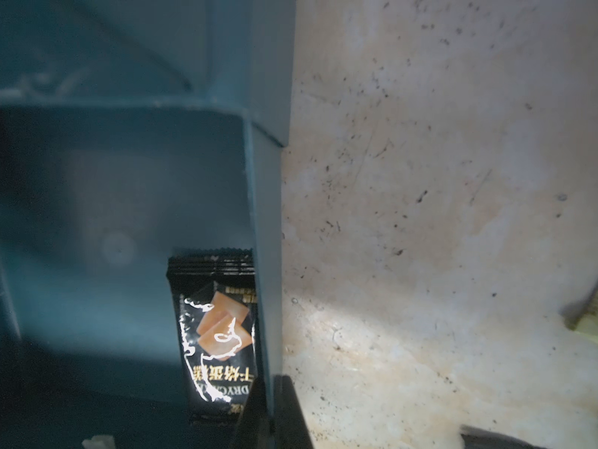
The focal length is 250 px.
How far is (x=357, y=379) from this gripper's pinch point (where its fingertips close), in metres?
0.059

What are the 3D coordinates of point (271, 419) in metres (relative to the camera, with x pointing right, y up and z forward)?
(-0.008, -0.053, 0.071)

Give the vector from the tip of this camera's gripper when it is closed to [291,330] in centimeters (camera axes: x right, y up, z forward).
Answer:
(0.1, 0.1, 4.0)

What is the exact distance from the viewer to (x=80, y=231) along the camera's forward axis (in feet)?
0.406

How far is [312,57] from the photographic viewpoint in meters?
0.108

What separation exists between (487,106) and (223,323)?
0.132 meters

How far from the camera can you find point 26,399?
13.1 centimetres

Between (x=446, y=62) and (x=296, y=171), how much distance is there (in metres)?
0.067

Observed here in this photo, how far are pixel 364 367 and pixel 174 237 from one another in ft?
0.381

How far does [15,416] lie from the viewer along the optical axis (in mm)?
121

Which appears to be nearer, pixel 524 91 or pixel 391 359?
pixel 524 91

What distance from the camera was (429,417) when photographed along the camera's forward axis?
5.24 inches

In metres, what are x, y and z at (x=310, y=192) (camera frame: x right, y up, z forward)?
(0.004, 0.014, 0.118)

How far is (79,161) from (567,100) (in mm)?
207

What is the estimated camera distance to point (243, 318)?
0.350 ft

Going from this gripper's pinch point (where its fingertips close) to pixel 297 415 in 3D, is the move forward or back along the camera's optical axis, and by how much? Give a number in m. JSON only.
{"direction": "back", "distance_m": 0.023}

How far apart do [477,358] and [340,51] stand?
14.1 centimetres

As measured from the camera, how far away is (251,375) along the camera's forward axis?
11.0cm

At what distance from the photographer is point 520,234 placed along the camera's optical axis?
0.112 m

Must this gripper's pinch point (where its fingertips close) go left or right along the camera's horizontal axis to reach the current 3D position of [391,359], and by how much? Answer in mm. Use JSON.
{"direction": "right", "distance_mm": 51}

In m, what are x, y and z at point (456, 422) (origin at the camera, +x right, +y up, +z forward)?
(0.078, -0.093, 0.132)

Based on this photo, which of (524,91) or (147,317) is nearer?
(524,91)

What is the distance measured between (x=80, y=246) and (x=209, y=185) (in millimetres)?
82

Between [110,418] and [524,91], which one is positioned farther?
[110,418]

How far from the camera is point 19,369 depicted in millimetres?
134
